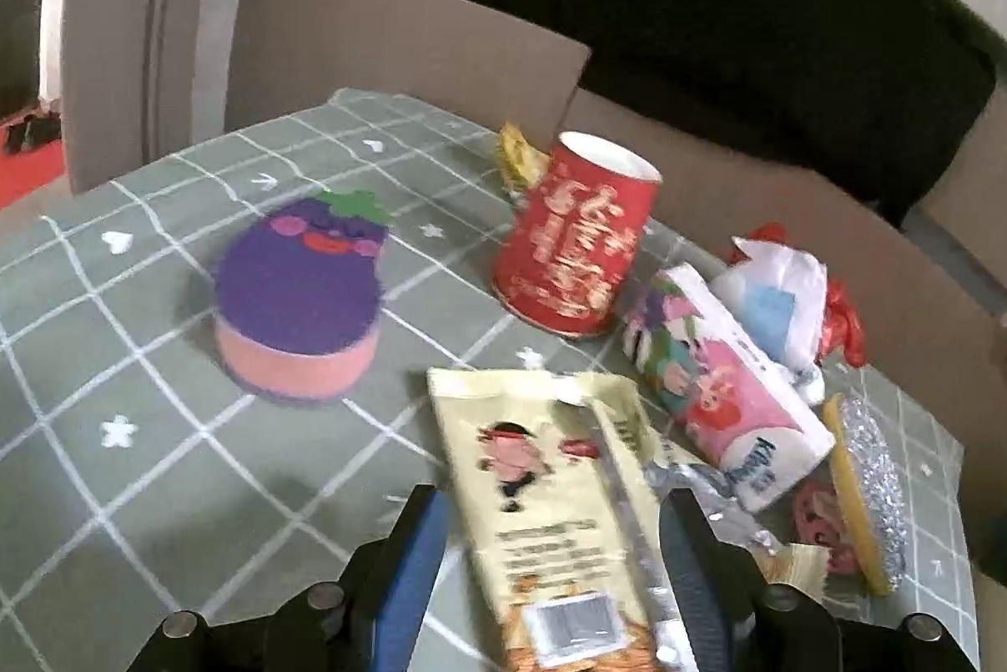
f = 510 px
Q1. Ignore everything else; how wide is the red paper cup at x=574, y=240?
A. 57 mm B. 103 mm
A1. A.

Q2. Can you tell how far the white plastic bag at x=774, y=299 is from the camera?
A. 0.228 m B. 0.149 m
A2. A.

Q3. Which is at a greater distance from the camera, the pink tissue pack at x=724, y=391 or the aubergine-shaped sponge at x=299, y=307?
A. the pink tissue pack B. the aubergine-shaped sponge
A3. A.

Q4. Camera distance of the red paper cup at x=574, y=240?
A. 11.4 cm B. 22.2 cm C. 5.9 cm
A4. B.

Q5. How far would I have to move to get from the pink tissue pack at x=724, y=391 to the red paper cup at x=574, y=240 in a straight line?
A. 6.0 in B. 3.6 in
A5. B.

